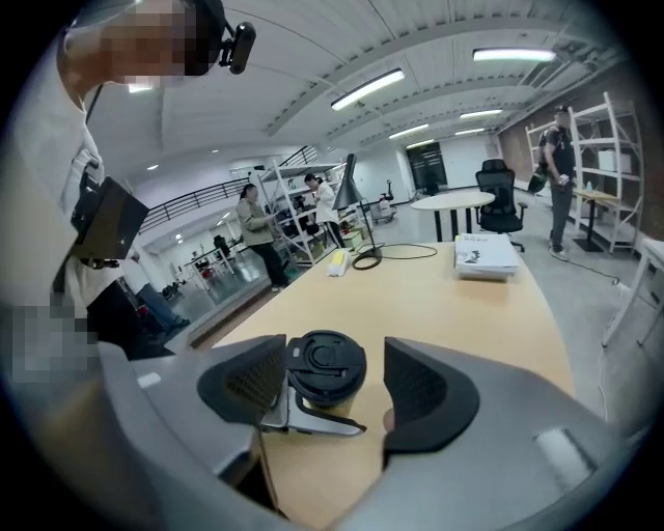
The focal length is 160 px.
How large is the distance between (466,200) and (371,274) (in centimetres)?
154.3

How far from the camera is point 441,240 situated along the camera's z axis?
1.84 m

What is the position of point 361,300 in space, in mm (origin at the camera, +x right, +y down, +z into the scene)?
(89, 131, 521)

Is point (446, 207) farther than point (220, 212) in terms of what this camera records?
No

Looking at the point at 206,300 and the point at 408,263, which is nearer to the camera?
the point at 408,263

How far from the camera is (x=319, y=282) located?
72.8 centimetres

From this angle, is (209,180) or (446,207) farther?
(209,180)

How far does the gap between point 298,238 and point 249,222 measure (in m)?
0.98

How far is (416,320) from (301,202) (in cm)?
288.0

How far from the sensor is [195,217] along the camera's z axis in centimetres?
422.3

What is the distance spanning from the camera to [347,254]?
0.76 m

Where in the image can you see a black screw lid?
(326, 365)

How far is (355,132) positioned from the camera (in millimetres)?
3477

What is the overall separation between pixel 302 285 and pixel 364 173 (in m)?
6.04

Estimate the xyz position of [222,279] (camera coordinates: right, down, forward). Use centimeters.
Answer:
(-266.5, 41.6, 320.6)

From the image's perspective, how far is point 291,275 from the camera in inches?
110.75

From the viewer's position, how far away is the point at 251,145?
2.32 metres

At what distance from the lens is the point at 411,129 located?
3.33 m
